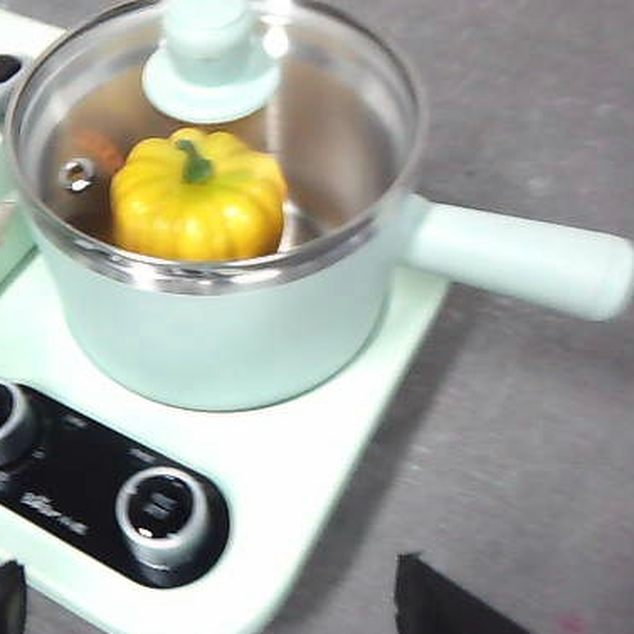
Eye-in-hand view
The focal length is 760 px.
| fingertips to the pumpkin | 9.1 inches |
| forward gap from the jaw tips along the approach axis to the small steamer | 6.3 inches |
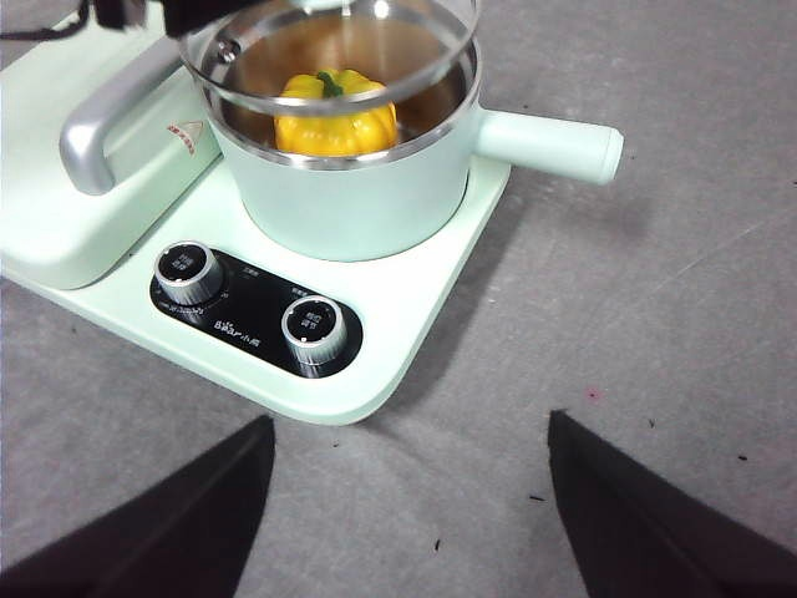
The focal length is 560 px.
| fingertips to the small steamer at (355, 173) | 7.3 inches |
| forward gap from the jaw tips along the approach axis to the flat cover at (56, 161) | 9.7 inches |
